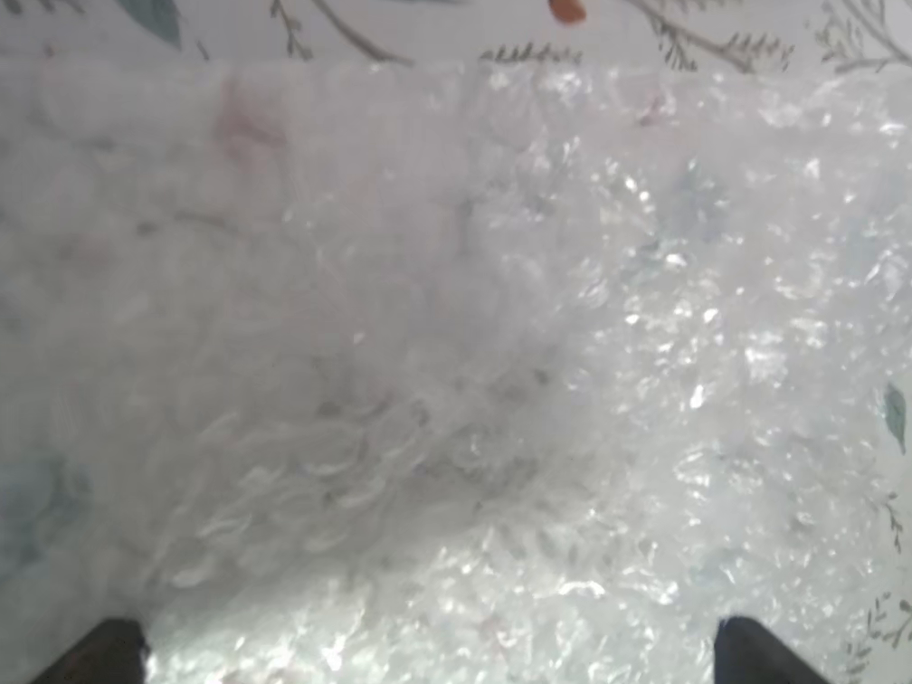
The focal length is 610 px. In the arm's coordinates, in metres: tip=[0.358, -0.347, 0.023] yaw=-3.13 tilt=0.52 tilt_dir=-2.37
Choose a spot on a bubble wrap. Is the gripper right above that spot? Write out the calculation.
Bubble wrap: at (390, 376)
Where the gripper would land: (420, 590)
Gap right in the picture ≈ -0.006 m
Gap up in the picture ≈ 0.037 m
Picture right, in the arm's axes = (cos(yaw), sin(yaw)) = (cos(-3.13), sin(-3.13)) = (-1.000, -0.012)
Picture up, in the arm's axes = (-sin(yaw), cos(yaw)) = (0.012, -1.000)
Move = gap right * picture right + gap up * picture up = -0.006 * (-1.000, -0.012) + 0.037 * (0.012, -1.000) = (0.006, -0.037) m
Goal = tip + move = (0.358, -0.347) + (0.006, -0.037) = (0.364, -0.384) m
Length of the move = sqrt(0.006^2 + (-0.037)^2) = 0.037 m
Lined up (within 0.02 m)? 0.037 >= 0.02, so no
